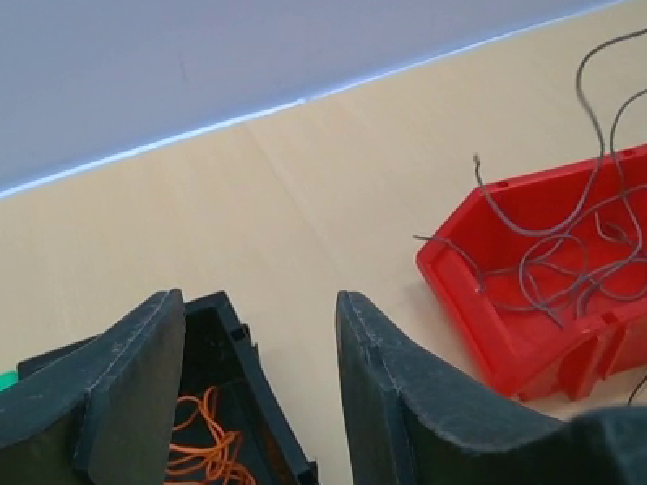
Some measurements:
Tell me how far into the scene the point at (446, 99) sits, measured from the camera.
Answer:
The point at (446, 99) sits about 61.0 cm away.
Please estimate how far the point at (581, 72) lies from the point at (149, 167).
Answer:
About 42.4 cm apart.
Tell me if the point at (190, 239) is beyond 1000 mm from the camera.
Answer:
No.
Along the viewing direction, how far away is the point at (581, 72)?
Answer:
About 62.8 cm.
